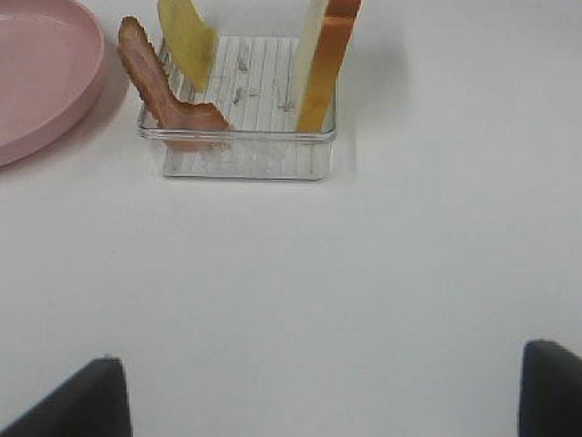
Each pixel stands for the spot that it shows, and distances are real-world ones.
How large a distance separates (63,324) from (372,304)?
186 millimetres

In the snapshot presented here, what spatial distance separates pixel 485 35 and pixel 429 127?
13.2cm

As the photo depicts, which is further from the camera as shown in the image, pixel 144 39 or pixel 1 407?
pixel 144 39

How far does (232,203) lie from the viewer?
463mm

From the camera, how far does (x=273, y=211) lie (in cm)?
45.8

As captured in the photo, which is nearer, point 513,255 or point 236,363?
point 236,363

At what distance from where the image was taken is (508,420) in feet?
1.17

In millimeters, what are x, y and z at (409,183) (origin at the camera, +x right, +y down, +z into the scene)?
(84, -25, 471)

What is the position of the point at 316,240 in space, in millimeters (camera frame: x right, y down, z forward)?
(17, 15, 440)

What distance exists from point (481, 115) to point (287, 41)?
180 mm

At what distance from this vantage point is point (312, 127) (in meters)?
0.48

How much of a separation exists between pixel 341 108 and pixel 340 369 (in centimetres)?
22.7

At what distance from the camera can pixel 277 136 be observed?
44.0 cm

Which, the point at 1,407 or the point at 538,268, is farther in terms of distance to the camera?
the point at 538,268

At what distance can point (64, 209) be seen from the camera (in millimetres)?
463

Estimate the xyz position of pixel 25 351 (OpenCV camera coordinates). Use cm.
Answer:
(-15.3, 7.7, 39.2)

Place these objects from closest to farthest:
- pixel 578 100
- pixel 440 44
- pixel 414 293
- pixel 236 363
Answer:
1. pixel 236 363
2. pixel 414 293
3. pixel 578 100
4. pixel 440 44

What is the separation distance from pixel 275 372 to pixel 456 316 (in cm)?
11.4

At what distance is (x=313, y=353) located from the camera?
0.39 meters

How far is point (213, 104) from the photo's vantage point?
0.53 metres

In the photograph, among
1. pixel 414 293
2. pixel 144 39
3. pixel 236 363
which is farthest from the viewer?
pixel 144 39

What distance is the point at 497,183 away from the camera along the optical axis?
46.8 cm

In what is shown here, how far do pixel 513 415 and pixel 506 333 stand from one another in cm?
5.1
